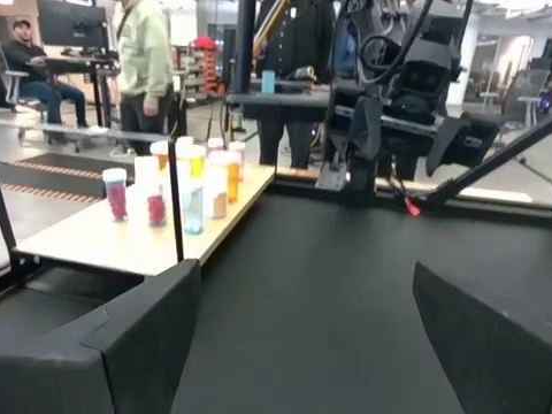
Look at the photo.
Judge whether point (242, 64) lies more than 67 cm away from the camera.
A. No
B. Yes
B. Yes
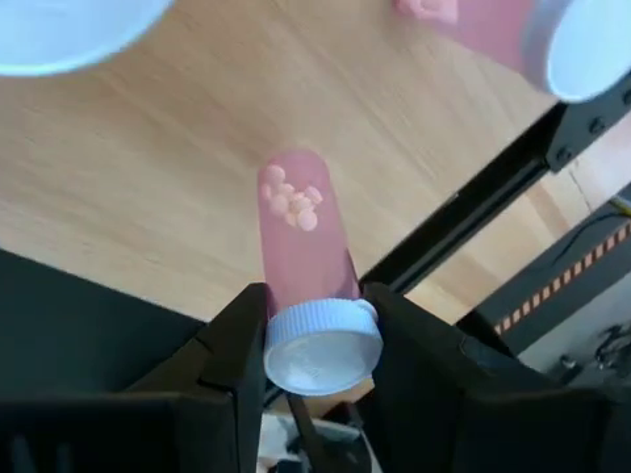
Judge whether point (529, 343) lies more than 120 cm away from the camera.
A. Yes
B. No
A. Yes
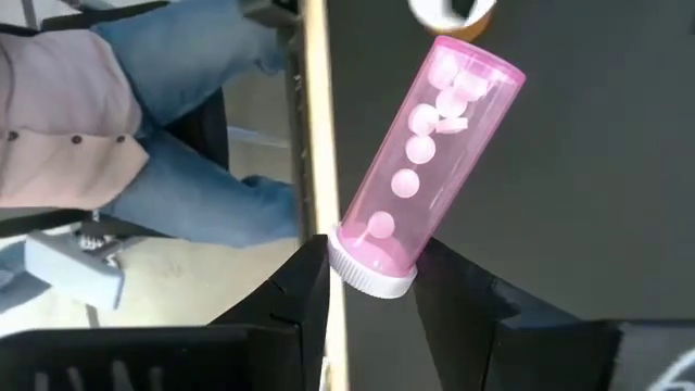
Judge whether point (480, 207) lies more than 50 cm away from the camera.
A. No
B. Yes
A. No
